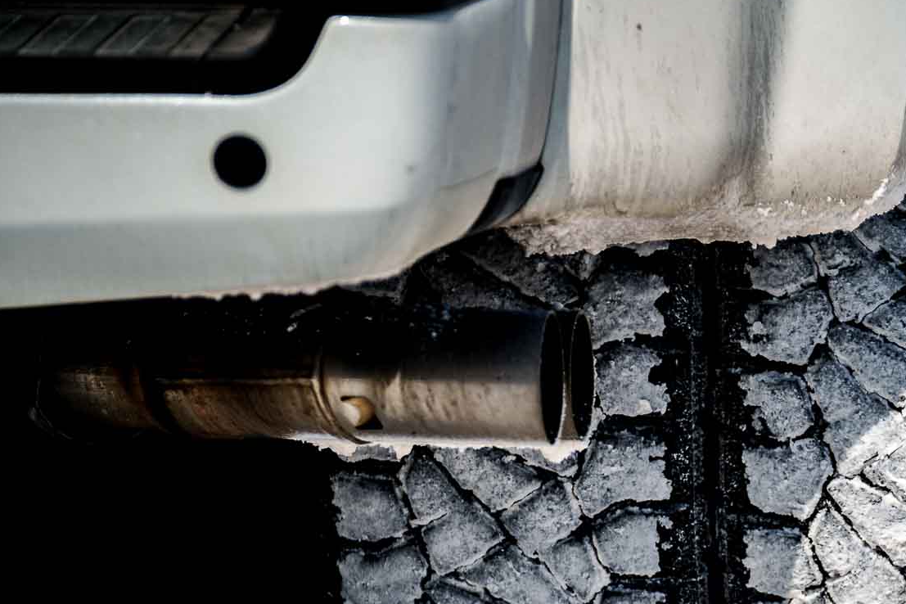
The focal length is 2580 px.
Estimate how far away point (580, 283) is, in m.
1.630
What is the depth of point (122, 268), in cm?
129.6
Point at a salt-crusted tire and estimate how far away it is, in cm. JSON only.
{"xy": [543, 583], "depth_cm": 167.1}
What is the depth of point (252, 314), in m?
1.505
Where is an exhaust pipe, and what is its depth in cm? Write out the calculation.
Location: (344, 385)
Edges: (38, 395), (593, 380)
Span in pixels = sqrt((593 - 38)**2 + (395 - 380)**2) = 555 px
Actual span ~ 31.5 cm
Distance from the camera = focal length * actual span / span in pixels = 2580 * 31.5 / 555 = 146.4 cm
